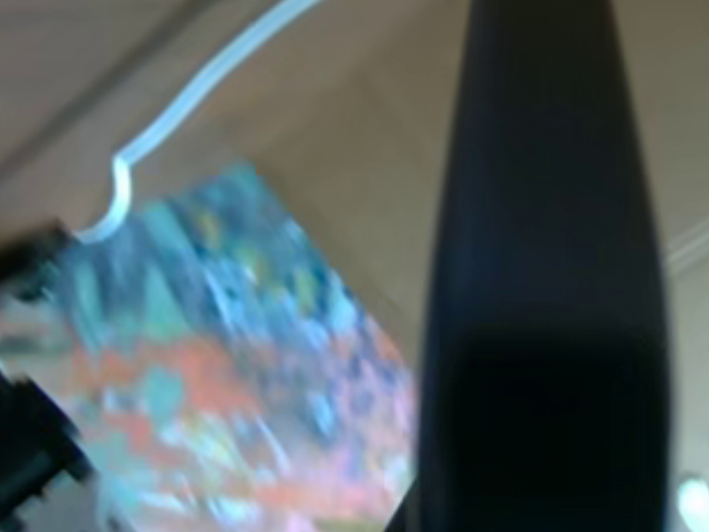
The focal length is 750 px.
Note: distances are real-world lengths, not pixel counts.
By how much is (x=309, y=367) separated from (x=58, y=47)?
0.82m

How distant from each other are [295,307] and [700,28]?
661 mm

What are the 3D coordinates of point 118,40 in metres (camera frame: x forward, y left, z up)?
(0.408, 0.121, 0.118)

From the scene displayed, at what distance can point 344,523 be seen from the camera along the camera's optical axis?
123.0cm

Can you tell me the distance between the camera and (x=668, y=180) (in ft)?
2.82

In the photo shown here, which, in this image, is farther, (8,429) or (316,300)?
(316,300)

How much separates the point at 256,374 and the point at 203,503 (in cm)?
27.0

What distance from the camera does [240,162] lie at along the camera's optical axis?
1.00m

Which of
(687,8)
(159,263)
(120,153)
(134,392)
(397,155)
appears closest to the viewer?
(120,153)

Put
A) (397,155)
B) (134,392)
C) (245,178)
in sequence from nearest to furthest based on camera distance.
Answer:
(397,155) < (245,178) < (134,392)

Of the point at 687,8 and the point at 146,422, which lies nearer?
the point at 687,8

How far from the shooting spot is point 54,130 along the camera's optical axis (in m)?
0.47

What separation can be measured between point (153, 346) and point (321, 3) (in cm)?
77.5

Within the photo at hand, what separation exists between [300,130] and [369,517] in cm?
61.5

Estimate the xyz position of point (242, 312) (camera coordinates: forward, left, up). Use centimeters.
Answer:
(114.9, 15.9, -6.6)

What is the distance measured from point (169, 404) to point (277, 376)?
200mm

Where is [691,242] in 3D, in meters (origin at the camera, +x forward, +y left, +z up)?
(0.876, -0.417, 0.027)

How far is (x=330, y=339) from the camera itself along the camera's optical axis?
111.3 cm

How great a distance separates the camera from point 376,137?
3.196ft

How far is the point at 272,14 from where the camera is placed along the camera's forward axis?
535mm

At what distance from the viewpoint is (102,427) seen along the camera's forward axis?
4.294 ft

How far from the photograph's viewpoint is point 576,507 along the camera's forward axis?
4.0 centimetres

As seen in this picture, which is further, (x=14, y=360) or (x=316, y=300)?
(x=14, y=360)
